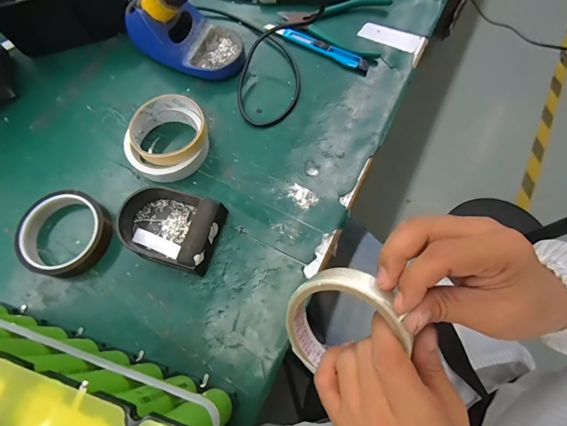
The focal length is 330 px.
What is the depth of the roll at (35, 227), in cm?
36.2
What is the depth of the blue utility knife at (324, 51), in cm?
44.9
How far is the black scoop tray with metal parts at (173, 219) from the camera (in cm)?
35.0
